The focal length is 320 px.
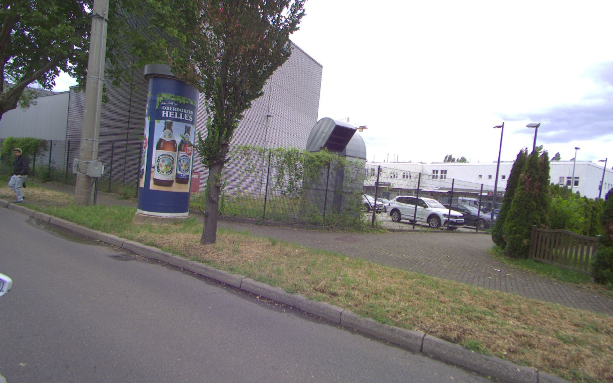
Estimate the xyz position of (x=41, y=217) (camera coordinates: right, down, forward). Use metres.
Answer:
(-7.65, 0.48, 9.03)

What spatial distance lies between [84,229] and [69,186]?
13336 mm

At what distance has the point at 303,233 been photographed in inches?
419

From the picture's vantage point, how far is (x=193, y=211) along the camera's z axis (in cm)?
1237

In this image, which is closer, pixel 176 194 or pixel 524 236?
pixel 176 194

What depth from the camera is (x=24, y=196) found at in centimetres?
1081

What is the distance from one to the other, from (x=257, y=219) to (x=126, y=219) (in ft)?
14.2

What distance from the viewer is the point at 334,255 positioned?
705 cm

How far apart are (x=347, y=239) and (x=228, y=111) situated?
5.70 m

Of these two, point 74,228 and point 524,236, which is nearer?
point 74,228

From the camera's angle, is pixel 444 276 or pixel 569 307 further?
pixel 444 276

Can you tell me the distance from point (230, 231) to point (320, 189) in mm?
4434

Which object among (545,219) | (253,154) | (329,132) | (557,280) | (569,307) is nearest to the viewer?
(569,307)

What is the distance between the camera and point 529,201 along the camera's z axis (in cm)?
951

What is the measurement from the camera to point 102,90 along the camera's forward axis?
423 inches

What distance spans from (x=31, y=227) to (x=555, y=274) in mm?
13186

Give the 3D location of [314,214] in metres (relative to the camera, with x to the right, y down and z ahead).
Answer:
(0.25, 0.53, 11.76)

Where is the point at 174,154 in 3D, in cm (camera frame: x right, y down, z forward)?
(-366, -119, 864)

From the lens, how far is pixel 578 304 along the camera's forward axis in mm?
5721

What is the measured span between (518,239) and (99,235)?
449 inches

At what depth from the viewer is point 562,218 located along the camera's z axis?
9878 mm

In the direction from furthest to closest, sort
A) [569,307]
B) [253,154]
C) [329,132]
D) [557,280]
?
1. [329,132]
2. [253,154]
3. [557,280]
4. [569,307]

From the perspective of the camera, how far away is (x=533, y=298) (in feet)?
18.8
